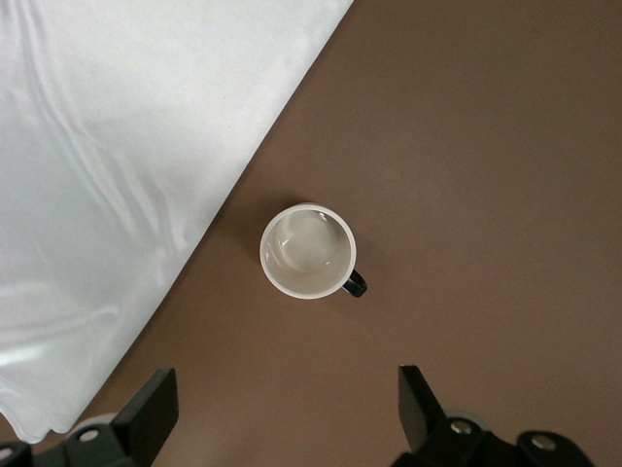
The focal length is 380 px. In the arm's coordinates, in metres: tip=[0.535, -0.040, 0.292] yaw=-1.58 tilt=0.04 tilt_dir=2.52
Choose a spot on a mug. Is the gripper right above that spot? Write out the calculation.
Mug: at (307, 248)
Spot straight below the gripper: (307, 248)
Offset right in the picture ≈ -0.001 m
Offset up in the picture ≈ -0.001 m
Picture right, in the arm's axes = (cos(yaw), sin(yaw)) = (cos(-1.58), sin(-1.58)) = (-0.009, -1.000)
Picture up, in the arm's axes = (-sin(yaw), cos(yaw)) = (1.000, -0.009)
Move = offset right × picture right + offset up × picture up = -0.001 × (-0.009, -1.000) + (-0.001) × (1.000, -0.009) = (-0.001, 0.001) m
New position = tip + move = (0.535, -0.040) + (-0.001, 0.001) = (0.534, -0.039) m
Distance to move = √((-0.001)² + 0.001²) = 0.001 m
Lined up (within 0.02 m)? 0.001 < 0.02, so yes
